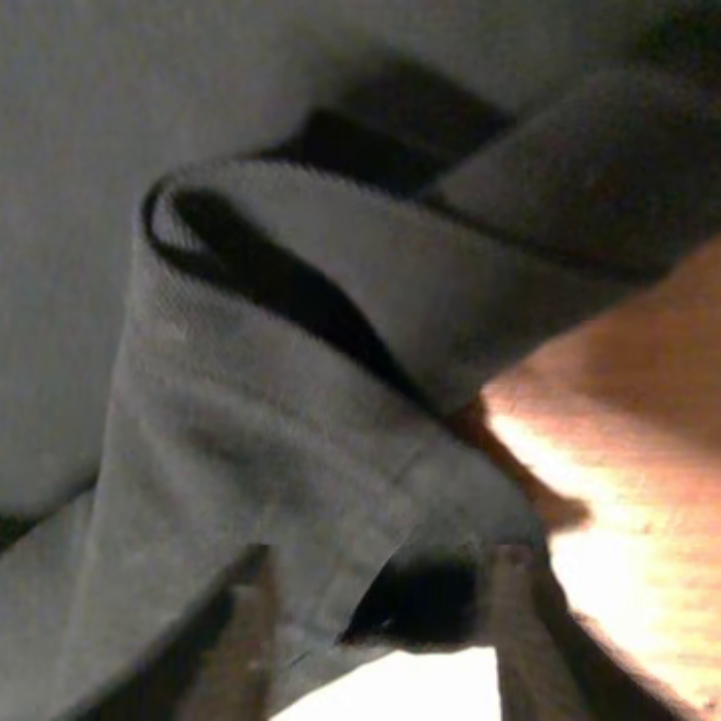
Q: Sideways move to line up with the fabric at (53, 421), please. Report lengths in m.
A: 0.090 metres left
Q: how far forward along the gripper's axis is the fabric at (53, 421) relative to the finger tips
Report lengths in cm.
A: around 8.0 centimetres
